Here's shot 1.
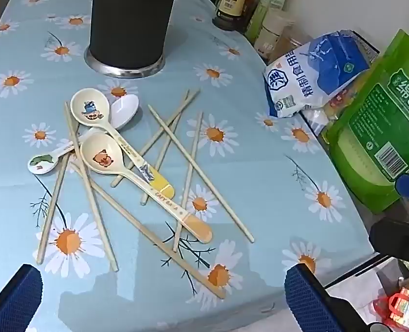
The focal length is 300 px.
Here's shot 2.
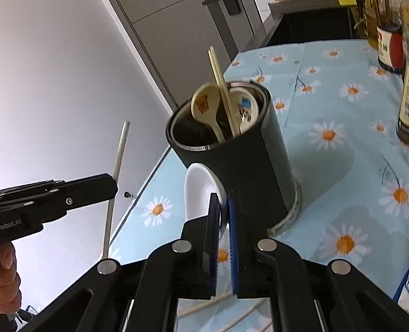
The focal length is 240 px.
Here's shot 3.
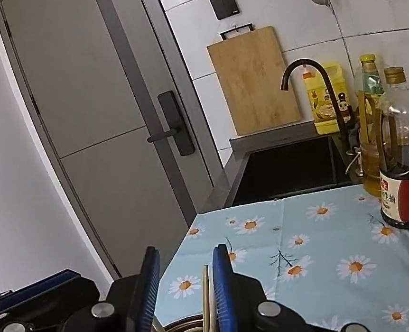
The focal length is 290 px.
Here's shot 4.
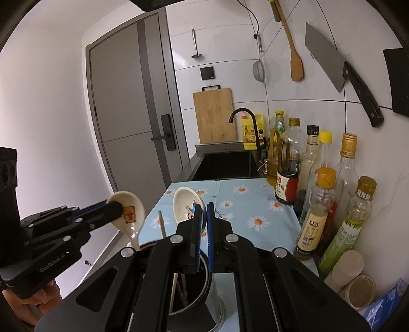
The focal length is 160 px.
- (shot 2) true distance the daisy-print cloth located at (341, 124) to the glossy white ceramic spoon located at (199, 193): 319 mm
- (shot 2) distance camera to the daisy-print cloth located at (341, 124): 345 mm
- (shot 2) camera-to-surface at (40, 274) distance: 1084 mm
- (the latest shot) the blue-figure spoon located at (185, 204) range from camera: 140 mm
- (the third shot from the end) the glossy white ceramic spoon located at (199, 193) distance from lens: 139 mm
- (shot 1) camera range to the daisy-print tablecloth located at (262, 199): 324 mm
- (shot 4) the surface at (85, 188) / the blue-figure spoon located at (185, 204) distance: 1510 mm
